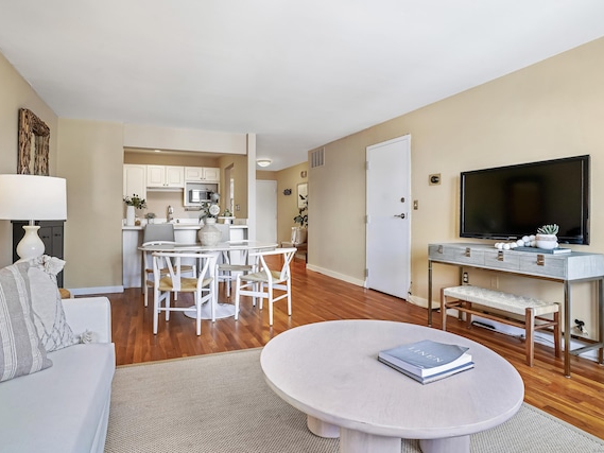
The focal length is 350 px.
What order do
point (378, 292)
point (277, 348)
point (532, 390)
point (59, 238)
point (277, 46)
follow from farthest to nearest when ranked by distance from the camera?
point (378, 292)
point (59, 238)
point (277, 46)
point (532, 390)
point (277, 348)

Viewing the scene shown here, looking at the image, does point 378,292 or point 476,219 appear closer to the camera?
point 476,219

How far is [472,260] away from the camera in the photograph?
304cm

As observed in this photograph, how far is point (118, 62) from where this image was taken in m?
2.86

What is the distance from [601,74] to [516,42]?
63cm

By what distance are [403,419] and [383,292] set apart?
12.9 ft

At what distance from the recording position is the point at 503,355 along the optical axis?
104 inches

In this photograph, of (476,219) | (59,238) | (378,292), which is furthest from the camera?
(378,292)

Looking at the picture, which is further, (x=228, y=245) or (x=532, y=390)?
(x=228, y=245)

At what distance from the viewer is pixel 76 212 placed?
4596 millimetres

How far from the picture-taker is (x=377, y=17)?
89.5 inches

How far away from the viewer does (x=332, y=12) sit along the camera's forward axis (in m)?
2.21

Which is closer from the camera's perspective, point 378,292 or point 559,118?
point 559,118

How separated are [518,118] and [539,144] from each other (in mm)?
313

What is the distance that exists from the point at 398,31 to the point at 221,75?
158 centimetres

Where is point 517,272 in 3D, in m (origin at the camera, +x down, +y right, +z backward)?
(0.34, 1.61, -2.69)

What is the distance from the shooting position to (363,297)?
461cm

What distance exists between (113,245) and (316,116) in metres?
3.26

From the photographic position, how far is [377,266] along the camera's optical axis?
4.94 m

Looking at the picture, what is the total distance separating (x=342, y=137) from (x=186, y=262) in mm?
3093

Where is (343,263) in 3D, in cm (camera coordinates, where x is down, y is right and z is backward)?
(61, 67, -579)

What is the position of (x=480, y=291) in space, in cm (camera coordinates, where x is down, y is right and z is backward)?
(54, 149, -301)

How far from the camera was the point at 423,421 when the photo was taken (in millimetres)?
985
